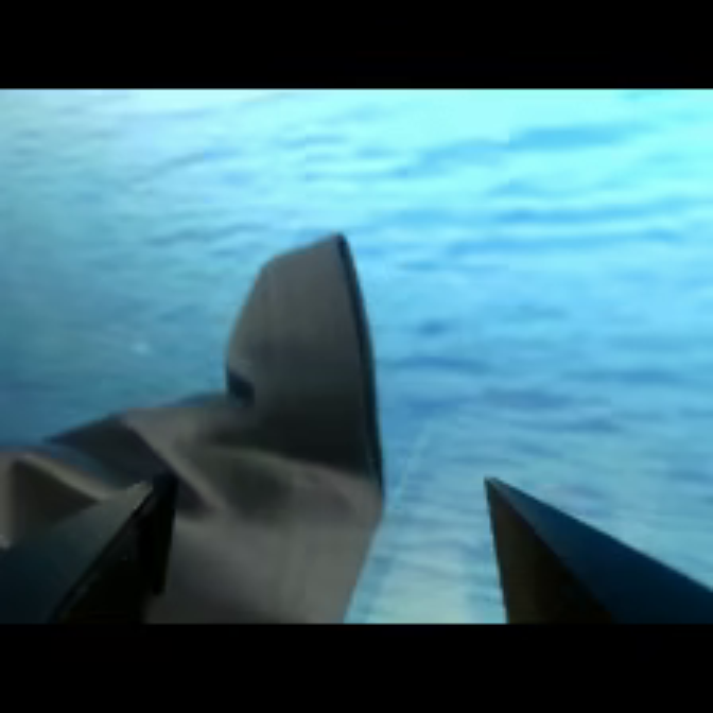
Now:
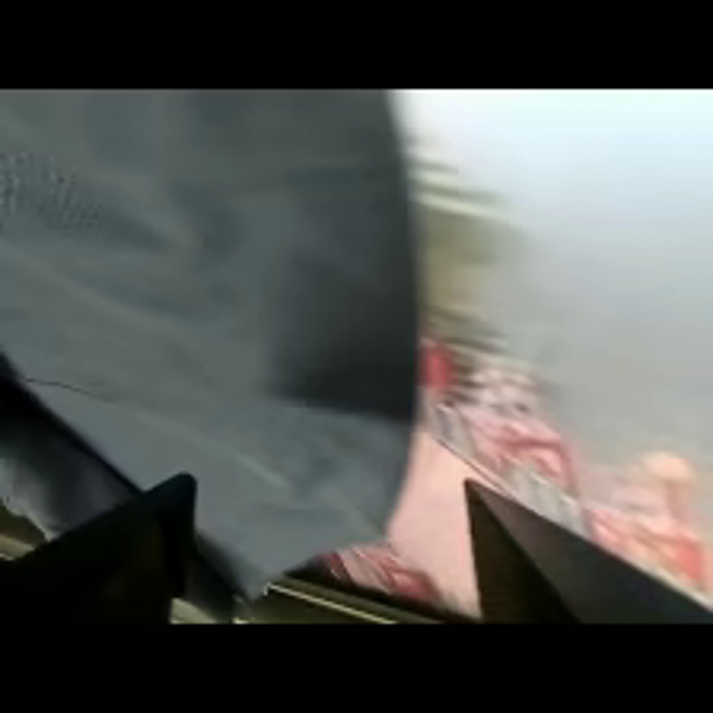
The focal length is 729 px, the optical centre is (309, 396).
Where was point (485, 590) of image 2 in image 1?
on the gripper
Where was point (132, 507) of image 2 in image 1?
on the gripper
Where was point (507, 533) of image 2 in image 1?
on the gripper
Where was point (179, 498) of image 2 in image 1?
on the gripper
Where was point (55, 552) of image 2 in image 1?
on the gripper
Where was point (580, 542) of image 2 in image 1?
on the gripper
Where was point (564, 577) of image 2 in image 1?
on the gripper
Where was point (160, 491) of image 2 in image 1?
on the gripper
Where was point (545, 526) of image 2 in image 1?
on the gripper
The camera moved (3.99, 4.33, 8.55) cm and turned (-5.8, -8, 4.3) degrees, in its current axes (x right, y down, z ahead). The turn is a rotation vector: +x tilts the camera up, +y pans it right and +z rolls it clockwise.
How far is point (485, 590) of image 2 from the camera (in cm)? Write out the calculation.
Match in image 1: it moves with the camera, so can't triangulate
Estimated depth ≈ 15.3 cm
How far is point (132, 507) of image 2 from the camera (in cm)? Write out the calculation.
Match in image 1: it moves with the camera, so can't triangulate
Estimated depth ≈ 14.1 cm
